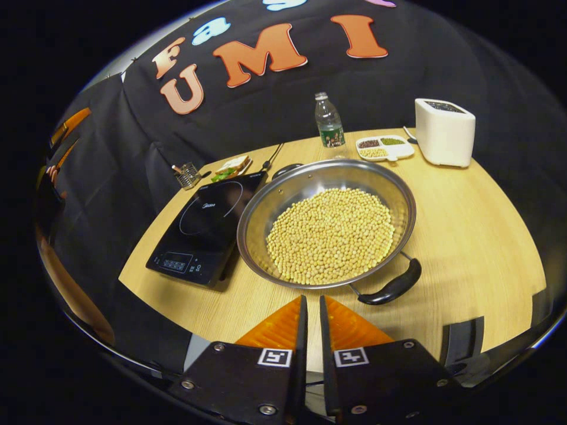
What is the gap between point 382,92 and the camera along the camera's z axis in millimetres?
512

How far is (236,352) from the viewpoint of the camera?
0.203 feet

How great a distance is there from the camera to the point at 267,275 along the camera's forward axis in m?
0.204

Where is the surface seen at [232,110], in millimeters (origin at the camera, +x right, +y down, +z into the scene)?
(-241, -500, 697)

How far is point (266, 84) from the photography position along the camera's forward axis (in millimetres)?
593

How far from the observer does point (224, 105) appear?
0.676m

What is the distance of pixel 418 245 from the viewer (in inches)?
8.26

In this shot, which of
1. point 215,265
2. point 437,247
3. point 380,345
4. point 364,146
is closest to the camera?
point 380,345

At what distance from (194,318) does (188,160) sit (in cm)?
93.1

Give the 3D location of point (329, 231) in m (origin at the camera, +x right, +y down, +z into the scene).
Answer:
(0.069, 0.033, 0.278)

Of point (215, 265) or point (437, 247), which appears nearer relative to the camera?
point (437, 247)

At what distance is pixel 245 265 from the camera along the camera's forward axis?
0.987 feet

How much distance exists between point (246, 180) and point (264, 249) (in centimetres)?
24.3

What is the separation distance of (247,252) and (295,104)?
2.264 ft

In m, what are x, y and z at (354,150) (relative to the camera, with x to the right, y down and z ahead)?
(0.206, -0.214, 0.508)

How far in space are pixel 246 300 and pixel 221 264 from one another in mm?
75

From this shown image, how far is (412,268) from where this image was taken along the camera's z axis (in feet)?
0.537

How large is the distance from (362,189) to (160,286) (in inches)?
19.33

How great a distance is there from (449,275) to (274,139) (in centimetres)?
82.3

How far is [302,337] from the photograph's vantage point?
0.082 m

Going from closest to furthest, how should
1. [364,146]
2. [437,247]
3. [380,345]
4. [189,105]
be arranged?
[380,345] < [437,247] < [364,146] < [189,105]

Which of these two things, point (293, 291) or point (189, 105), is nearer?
point (293, 291)

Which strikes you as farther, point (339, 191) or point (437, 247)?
point (339, 191)
